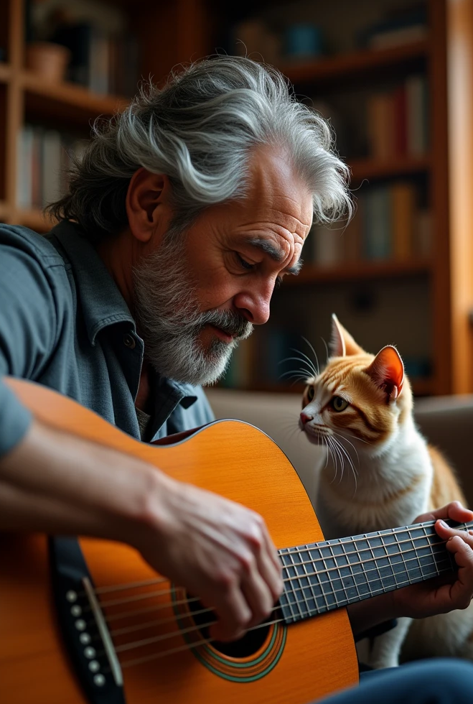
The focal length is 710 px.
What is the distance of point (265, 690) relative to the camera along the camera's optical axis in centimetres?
85

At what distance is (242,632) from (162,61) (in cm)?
298

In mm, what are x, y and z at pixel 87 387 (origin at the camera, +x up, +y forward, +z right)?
(-52, 1034, -217)

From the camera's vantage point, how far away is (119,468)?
71cm

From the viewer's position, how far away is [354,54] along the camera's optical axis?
3045 millimetres

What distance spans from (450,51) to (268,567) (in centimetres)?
259

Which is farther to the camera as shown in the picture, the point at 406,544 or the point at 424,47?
the point at 424,47

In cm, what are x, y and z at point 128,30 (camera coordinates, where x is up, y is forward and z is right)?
(153, 340, -51)

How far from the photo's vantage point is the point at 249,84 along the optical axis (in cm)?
119

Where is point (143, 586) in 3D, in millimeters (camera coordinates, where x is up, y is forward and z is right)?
(-261, 792, -103)

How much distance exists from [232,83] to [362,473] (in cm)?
75

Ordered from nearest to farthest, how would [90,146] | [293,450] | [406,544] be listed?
[406,544]
[90,146]
[293,450]

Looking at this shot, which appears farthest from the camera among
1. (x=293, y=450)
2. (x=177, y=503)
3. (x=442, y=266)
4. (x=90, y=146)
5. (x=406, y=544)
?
(x=442, y=266)

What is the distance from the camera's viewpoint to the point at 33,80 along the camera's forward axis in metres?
2.74

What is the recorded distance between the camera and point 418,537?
3.54 ft

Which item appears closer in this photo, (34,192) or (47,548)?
(47,548)

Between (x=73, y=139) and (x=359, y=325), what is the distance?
1.56 meters

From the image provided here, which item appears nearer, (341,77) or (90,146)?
(90,146)

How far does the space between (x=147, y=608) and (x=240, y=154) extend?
68 cm

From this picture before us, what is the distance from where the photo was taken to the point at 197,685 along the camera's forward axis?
79cm

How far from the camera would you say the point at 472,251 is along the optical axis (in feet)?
9.80

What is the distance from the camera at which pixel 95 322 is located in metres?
1.01

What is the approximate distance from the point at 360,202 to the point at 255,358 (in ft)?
2.85
